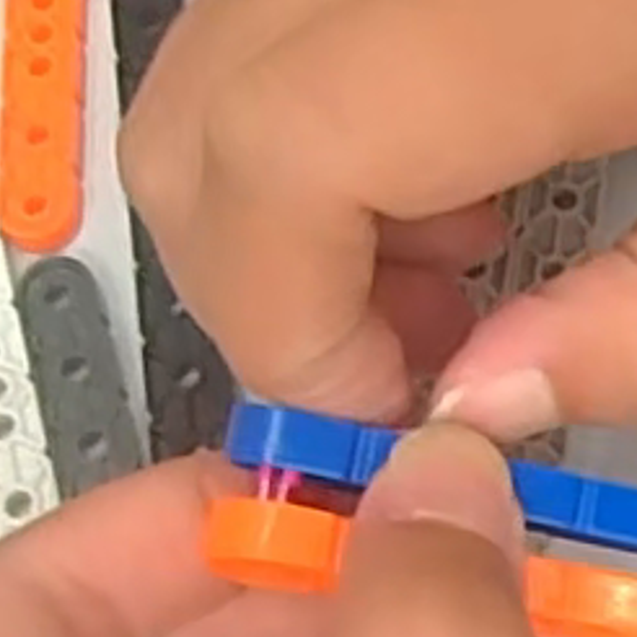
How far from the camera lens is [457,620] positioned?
131 millimetres

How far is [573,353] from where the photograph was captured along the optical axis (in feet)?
0.50

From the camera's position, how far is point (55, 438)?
22.9 cm

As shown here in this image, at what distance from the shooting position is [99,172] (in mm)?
250

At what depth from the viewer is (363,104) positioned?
132 mm

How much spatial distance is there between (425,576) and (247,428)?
29mm

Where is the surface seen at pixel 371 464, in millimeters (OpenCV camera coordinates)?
(5, 15, 154)

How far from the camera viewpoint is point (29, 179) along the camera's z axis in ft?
0.82

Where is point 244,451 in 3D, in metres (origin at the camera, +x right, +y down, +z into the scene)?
(-0.007, 0.014, 0.155)

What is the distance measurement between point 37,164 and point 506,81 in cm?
13.1

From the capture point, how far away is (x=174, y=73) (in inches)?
5.99

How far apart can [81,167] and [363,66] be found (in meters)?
0.12

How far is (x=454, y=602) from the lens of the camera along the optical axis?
0.13 metres

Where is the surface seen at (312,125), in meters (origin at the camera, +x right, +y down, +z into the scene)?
(0.000, -0.017, 0.132)

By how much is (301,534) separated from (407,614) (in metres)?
0.02

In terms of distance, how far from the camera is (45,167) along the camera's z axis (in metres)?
0.25
